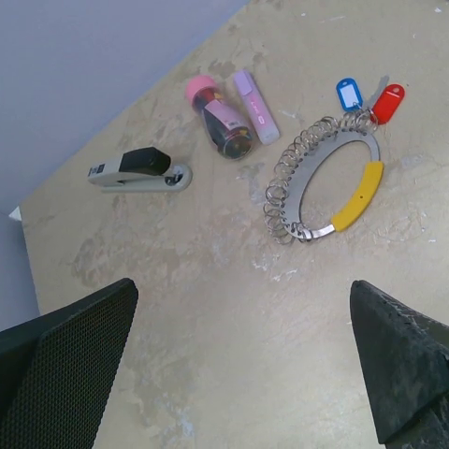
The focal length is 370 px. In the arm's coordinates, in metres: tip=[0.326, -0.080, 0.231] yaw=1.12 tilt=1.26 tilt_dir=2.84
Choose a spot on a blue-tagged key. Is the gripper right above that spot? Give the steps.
Blue-tagged key: pixel (349, 94)
Going straight down, the gripper lands at: (351, 339)
Gap right in the image ≈ 0.027 m
Gap up in the image ≈ 0.259 m
Image right, in the arm's axes = (cos(yaw), sin(yaw)) = (cos(1.12), sin(1.12)) = (0.436, 0.900)
Image up, in the arm's axes = (-sin(yaw), cos(yaw)) = (-0.900, 0.436)
Move = gap right × image right + gap up × image up = 0.027 × (0.436, 0.900) + 0.259 × (-0.900, 0.436) = (-0.221, 0.137) m
Target = tip + move = (0.326, -0.080) + (-0.221, 0.137) = (0.105, 0.057) m
Distance to move = √((-0.221)² + 0.137²) = 0.260 m
Lined up (within 0.02 m)? 0.260 ≥ 0.02, so no
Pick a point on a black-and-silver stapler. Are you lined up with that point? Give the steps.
Black-and-silver stapler: pixel (138, 170)
Going straight down, the gripper lands at: (351, 339)
Gap right in the image ≈ -0.220 m
Gap up in the image ≈ 0.197 m
Image right, in the arm's axes = (cos(yaw), sin(yaw)) = (cos(1.12), sin(1.12)) = (0.436, 0.900)
Image up, in the arm's axes = (-sin(yaw), cos(yaw)) = (-0.900, 0.436)
Move = gap right × image right + gap up × image up = -0.220 × (0.436, 0.900) + 0.197 × (-0.900, 0.436) = (-0.273, -0.112) m
Target = tip + move = (0.326, -0.080) + (-0.273, -0.112) = (0.053, -0.192) m
Distance to move = √((-0.273)² + (-0.112)²) = 0.295 m
Lined up (within 0.02 m)? 0.295 ≥ 0.02, so no
